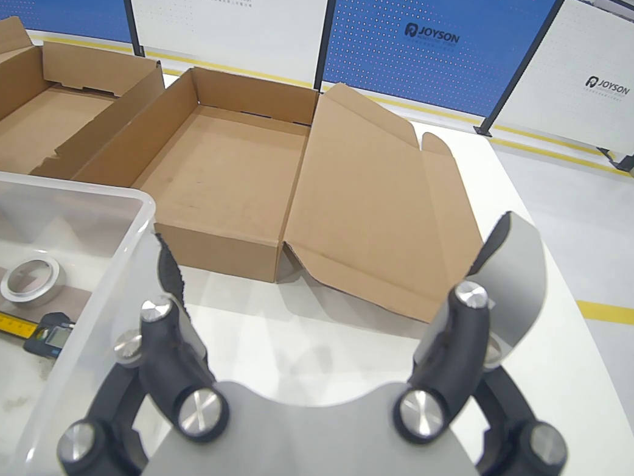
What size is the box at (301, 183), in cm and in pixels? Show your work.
Real size ≈ 48.4 cm
Endpoints: (111, 139), (477, 224)
Size in pixels = sqrt((477 - 111)^2 + (224 - 139)^2) = 376 px
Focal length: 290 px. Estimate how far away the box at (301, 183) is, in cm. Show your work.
Depth = focal length * real size / size in pixels = 290 * 48.4 / 376 = 37.3 cm
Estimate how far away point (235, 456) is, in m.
0.053
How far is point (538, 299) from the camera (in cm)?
8.5
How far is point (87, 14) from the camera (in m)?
2.093
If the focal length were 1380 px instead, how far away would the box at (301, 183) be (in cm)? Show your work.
Depth = focal length * real size / size in pixels = 1380 * 48.4 / 376 = 177.6 cm
